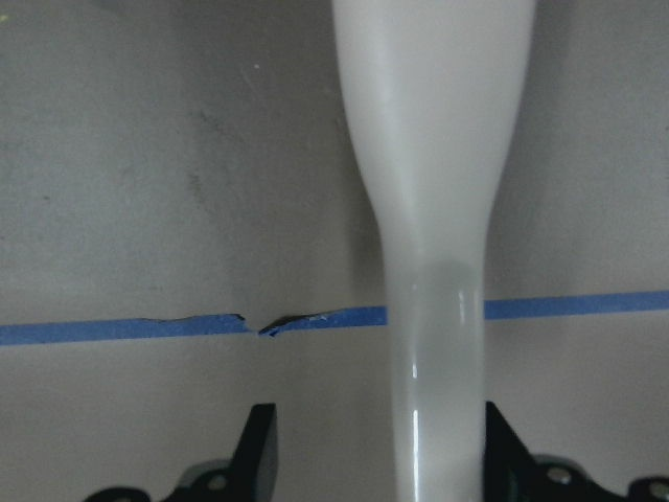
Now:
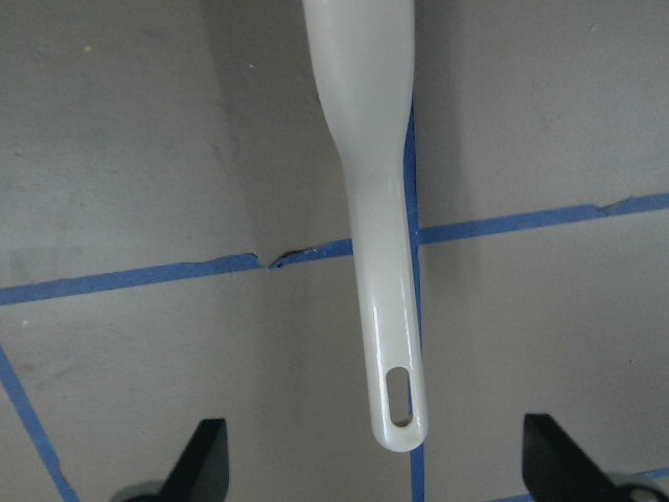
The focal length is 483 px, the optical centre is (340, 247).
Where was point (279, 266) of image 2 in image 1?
[274, 332]
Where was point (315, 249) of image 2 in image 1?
[323, 315]
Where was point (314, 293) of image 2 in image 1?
[315, 366]
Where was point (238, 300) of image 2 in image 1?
[215, 368]
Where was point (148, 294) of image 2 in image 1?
[95, 353]
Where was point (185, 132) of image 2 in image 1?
[152, 152]
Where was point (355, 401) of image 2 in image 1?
[353, 482]
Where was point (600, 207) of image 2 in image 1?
out of view
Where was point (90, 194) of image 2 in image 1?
[12, 224]
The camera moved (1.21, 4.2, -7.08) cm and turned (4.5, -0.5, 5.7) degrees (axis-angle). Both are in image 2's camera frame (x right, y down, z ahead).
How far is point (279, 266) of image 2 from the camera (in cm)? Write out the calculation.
Match in image 1: (274, 332)
Lens distortion: small
Without the rotation = (274, 332) rotated by (-4.5, 0.5, -5.7) degrees = (288, 378)
Disparity in y = 378 - 266 = 112 px
Pixels from centre = 378 - 247 = 131 px
Depth = (focal length * move down - pixels from centre * move ahead) / disparity = (483 * 4.2 - 131 * (-7.08)) / 112 = (2028.6 - (-927.48)) / 112 = 2956.08 / 112 = 26.4 cm
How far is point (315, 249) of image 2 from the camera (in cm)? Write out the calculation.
Match in image 1: (323, 315)
Lens distortion: small
Without the rotation = (323, 315) rotated by (-4.5, 0.5, -5.7) degrees = (336, 355)
Disparity in y = 355 - 249 = 106 px
Pixels from centre = 355 - 247 = 108 px
Depth = (focal length * move down - pixels from centre * move ahead) / disparity = (483 * 4.2 - 108 * (-7.08)) / 106 = (2028.6 - (-764.64)) / 106 = 2793.24 / 106 = 26.4 cm
